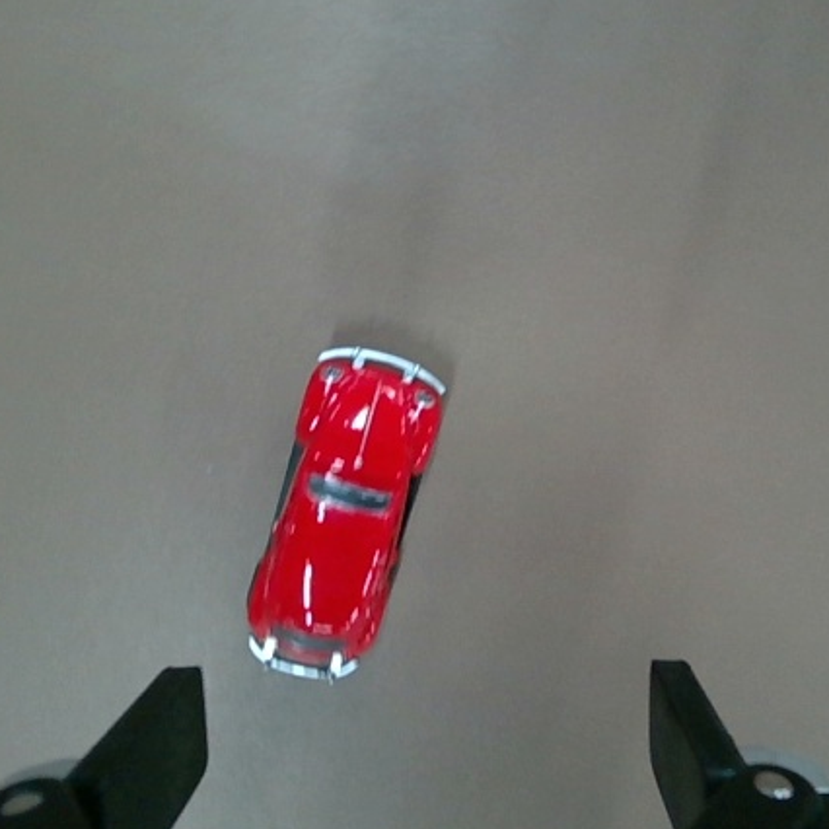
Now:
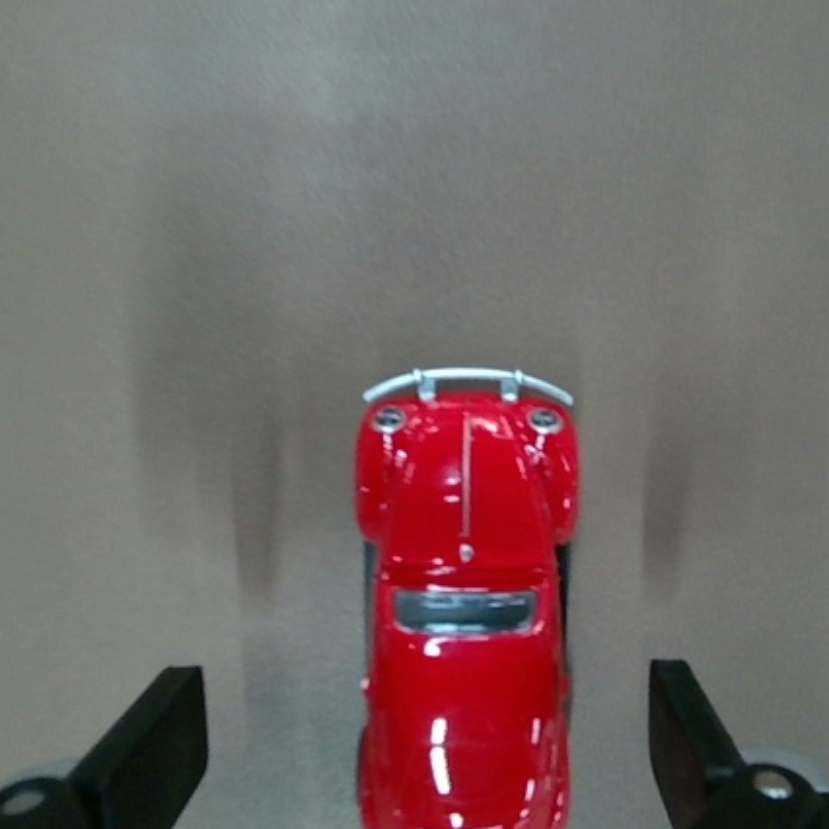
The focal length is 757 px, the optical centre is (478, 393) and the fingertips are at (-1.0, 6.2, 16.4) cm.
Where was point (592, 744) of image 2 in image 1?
[403, 599]
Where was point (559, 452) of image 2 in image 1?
[427, 420]
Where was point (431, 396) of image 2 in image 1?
[360, 366]
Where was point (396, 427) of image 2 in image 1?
[334, 379]
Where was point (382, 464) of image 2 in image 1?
[321, 399]
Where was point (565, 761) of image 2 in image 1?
[383, 604]
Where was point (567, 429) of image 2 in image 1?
[436, 407]
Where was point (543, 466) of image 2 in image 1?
[416, 426]
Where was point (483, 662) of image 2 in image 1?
[349, 528]
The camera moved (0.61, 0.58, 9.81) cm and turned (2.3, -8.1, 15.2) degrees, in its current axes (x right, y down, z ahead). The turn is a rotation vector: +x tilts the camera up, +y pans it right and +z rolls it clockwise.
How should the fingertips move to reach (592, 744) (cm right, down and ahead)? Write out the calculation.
In image 1: (403, 599)
Lens distortion: small
Corrected for the turn = (403, 599) rotated by (-2.3, 8.1, -15.2) degrees = (570, 630)
Parallax in y = 630 - 744 = -114 px
Pixels from centre = 630 - 393 = 237 px
Depth = (focal length * move down - pixels from centre * move ahead) / parallax = (757 * 0.58 - 237 * 9.81) / (-114) = (439.06 - 2324.97) / (-114) = -1885.91 / (-114) = 16.5 cm
Right of the camera = (x - centre x) * depth / focal length = (592 - 478) * 16.5 / 757 = 2.5 cm
Down from the camera = (y - centre y) * depth / focal length = (744 - 393) * 16.5 / 757 = 7.7 cm
From the fingertips = (right, down, depth) - fingertips = (2.5, 7.7, 16.5) - (-1.0, 6.2, 16.4) = (3.5, 1.5, 0.1) cm
Between the fingers? maybe
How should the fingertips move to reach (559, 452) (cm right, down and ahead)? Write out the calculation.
In image 1: (427, 420)
Lens distortion: small, but the point shifts too little to triangulate reliably
Depth by eye ≈ 14.6 cm
Right of the camera = (x - centre x) * depth / focal length = (559 - 478) * 14.6 / 757 = 1.6 cm
Down from the camera = (y - centre y) * depth / focal length = (452 - 393) * 14.6 / 757 = 1.1 cm
From the fingertips = (right, down, depth) - fingertips = (1.6, 1.1, 14.6) - (-1.0, 6.2, 16.4) = (2.6, -5.1, -1.8) cm
Between the fingers? no
